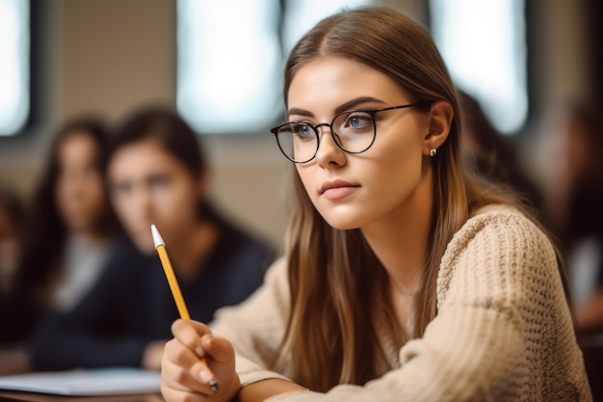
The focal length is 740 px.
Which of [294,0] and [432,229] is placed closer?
[432,229]

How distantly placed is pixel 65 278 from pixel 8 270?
507 millimetres

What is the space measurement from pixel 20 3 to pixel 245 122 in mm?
1489

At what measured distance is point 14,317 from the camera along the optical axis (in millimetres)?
2883

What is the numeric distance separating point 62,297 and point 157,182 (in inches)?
40.3

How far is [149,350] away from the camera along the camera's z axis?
74.9 inches

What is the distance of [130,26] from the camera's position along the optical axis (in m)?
4.24

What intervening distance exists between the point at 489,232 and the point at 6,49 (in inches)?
155

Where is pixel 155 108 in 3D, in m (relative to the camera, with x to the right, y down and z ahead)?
(-0.47, -0.30, 2.36)

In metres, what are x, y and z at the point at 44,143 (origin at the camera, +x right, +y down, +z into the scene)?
(-1.48, -0.33, 4.27)

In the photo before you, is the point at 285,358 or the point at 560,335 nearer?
the point at 560,335

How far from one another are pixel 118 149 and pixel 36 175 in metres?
2.27

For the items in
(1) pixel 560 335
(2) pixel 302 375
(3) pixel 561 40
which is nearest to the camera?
(1) pixel 560 335

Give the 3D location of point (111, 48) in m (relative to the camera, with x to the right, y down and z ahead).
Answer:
(-1.09, -0.87, 4.25)

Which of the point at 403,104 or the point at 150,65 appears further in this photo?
the point at 150,65

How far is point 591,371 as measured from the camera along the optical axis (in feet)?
4.28

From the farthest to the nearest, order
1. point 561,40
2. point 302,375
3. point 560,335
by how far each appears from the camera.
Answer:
1. point 561,40
2. point 302,375
3. point 560,335

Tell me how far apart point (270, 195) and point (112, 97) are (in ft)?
3.48

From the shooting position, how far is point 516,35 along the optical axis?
4.14 metres

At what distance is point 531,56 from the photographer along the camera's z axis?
4.12m

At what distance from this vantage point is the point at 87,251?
3018mm

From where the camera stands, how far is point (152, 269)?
228 centimetres

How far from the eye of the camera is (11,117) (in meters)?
4.27
